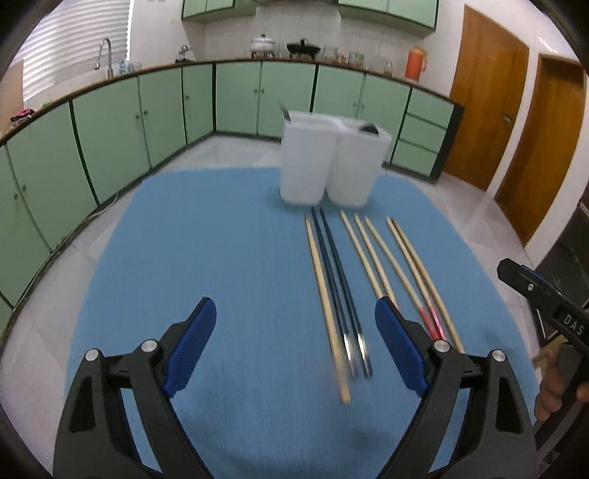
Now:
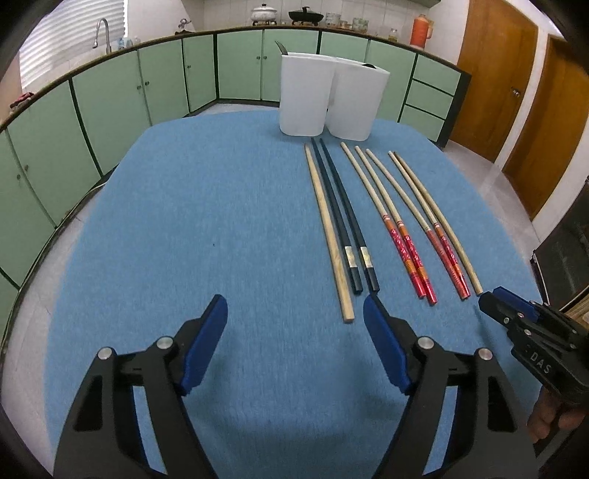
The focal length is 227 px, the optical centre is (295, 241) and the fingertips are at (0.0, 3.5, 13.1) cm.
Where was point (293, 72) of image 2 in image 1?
[296, 143]
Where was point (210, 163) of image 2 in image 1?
[212, 228]
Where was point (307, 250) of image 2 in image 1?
[307, 336]
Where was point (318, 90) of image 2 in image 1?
[320, 160]
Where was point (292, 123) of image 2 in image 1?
[293, 192]
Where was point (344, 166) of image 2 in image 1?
[343, 242]
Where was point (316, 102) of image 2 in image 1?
[317, 172]
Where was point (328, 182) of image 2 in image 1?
[328, 264]
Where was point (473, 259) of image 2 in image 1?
[462, 328]
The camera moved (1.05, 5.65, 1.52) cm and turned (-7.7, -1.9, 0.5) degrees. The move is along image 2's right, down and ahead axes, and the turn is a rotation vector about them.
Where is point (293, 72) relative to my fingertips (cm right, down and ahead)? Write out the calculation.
In image 1: (296, 143)
Lens distortion: too large to triangulate
Depth ≈ 22.8 cm
Right of the camera ≈ -0.3 cm
Down from the camera ≈ -21.4 cm
From the fingertips = (right, down, depth) − fingertips = (-0.3, -21.4, 22.8) − (0.0, 3.5, 13.1) = (-0.3, -24.9, 9.7) cm
Is that point where the fingertips would close? no
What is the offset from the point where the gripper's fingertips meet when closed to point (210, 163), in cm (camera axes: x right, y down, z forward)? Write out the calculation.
In image 1: (212, 228)
Lens distortion: too large to triangulate
Depth ≈ 25.5 cm
Right of the camera ≈ -10.5 cm
Down from the camera ≈ -9.6 cm
From the fingertips = (right, down, depth) − fingertips = (-10.5, -9.6, 25.5) − (0.0, 3.5, 13.1) = (-10.5, -13.1, 12.4) cm
Is that point where the fingertips would close? no
